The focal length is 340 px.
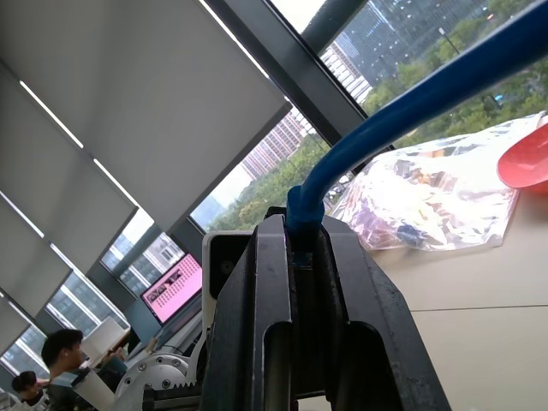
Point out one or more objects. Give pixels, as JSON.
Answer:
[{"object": "blue Ethernet cable", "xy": [411, 103]}]

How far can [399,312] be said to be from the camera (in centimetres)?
6.4

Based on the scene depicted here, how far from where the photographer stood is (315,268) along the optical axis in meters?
0.080

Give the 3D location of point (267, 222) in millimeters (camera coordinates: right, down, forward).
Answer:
(0, 4, 86)

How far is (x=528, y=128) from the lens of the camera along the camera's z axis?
0.502m

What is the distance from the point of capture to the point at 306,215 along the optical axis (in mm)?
80

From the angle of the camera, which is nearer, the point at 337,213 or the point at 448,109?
the point at 448,109

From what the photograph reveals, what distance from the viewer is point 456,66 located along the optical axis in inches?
2.10

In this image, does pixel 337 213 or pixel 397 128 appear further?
pixel 337 213

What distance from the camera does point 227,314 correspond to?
6.3 cm

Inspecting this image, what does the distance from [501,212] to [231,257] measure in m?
0.414

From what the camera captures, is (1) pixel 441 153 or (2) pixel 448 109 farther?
(1) pixel 441 153

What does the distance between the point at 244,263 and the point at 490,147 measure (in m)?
0.592

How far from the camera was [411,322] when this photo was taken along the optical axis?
0.064 metres

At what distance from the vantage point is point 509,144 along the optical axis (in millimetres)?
507

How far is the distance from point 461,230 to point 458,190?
0.076 m

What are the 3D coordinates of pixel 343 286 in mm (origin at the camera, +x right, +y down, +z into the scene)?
(14, 15, 64)

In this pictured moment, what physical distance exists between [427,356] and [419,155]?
64.1 centimetres
